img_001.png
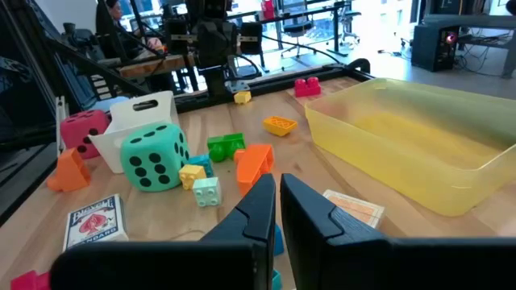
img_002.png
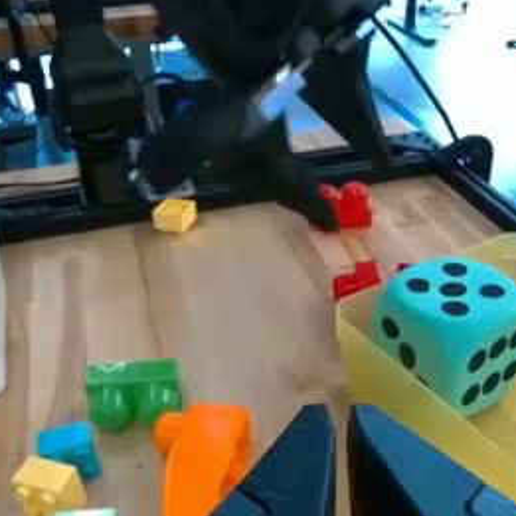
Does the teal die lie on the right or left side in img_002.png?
Right.
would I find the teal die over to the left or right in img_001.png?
Left.
